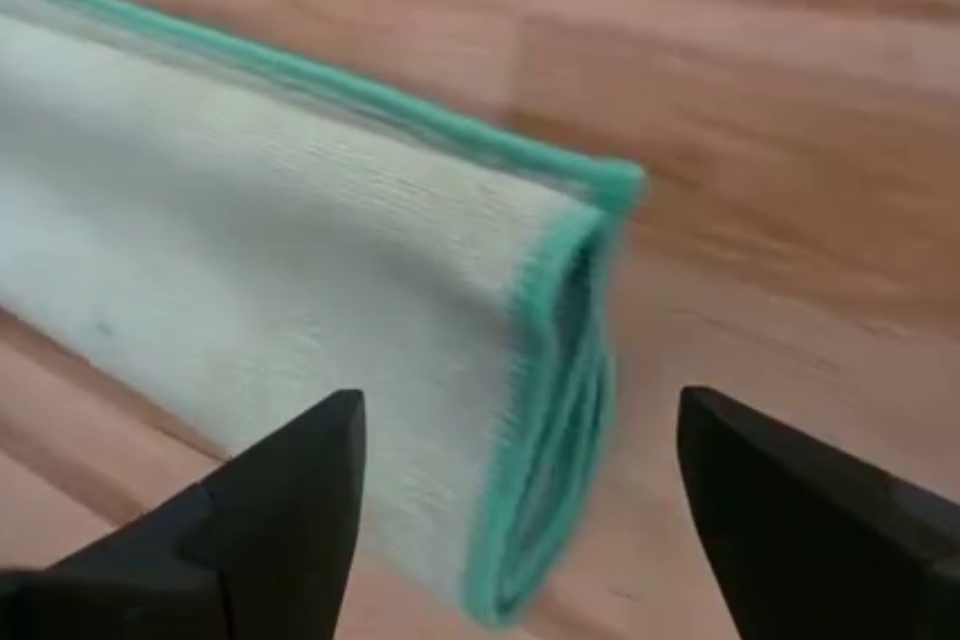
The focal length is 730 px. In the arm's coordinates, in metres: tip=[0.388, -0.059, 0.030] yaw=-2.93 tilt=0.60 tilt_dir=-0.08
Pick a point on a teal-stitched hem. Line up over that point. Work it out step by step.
Teal-stitched hem: pixel (565, 386)
Spot straight below the gripper: (622, 362)
Error right in the picture ≈ -0.009 m
Error up in the picture ≈ -0.005 m
Picture right, in the arm's axes = (cos(yaw), sin(yaw)) = (cos(-2.93), sin(-2.93)) = (-0.978, -0.210)
Picture up, in the arm's axes = (-sin(yaw), cos(yaw)) = (0.210, -0.978)
Move = error right × picture right + error up × picture up = -0.009 × (-0.978, -0.210) + (-0.005) × (0.210, -0.978) = (0.008, 0.007) m
Goal = tip + move = (0.388, -0.059) + (0.008, 0.007) = (0.396, -0.052) m
Distance to move = √(0.008² + 0.007²) = 0.011 m
Already lined up (within 0.02 m)? 0.011 < 0.02, so yes
